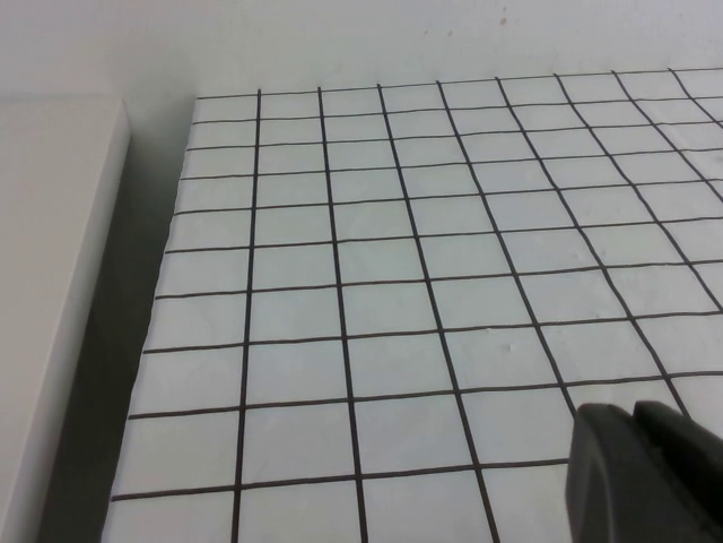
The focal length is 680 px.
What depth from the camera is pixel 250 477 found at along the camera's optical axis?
11.31 inches

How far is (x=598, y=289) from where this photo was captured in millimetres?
378

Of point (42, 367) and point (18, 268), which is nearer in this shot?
point (42, 367)

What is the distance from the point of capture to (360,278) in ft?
1.274

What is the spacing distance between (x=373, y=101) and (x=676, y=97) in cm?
24.7

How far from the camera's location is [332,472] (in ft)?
0.949

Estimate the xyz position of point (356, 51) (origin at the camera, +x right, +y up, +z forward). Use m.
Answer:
(-0.001, 0.192, 0.575)

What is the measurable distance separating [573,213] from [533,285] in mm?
81

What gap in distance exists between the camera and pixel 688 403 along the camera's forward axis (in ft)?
1.035

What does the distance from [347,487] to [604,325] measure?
163 mm

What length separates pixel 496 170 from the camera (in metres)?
0.480

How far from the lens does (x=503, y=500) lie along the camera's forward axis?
0.912 ft

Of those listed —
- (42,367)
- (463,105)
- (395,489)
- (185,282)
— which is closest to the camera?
(395,489)

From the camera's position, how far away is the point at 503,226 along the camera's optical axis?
0.426m

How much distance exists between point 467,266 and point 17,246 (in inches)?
10.76

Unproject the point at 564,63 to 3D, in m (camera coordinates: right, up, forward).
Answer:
(0.180, 0.189, 0.598)

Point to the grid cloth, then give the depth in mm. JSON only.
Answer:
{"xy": [373, 294], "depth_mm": 377}

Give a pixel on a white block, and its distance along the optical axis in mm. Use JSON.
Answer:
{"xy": [51, 284], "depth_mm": 393}

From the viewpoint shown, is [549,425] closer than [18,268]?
Yes
